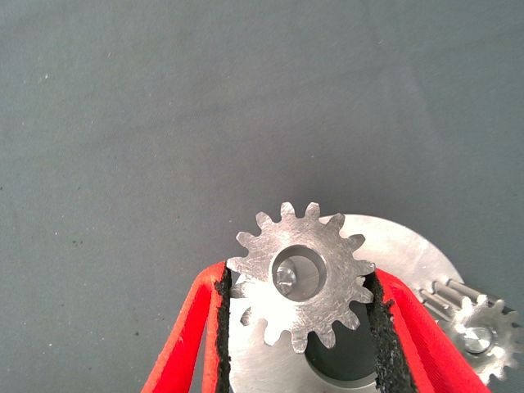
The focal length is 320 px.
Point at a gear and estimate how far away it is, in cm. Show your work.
Pixel: (299, 309)
Endpoints: (280, 222), (330, 347)
Apparent size = sqrt((330 - 280)^2 + (347 - 222)^2) = 135 px
Real size ≈ 3.6 cm
Depth = focal length * real size / apparent size = 320 * 3.6 / 135 = 8.5 cm
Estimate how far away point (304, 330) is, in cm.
8.6
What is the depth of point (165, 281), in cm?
17.7
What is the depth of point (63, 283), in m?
0.178
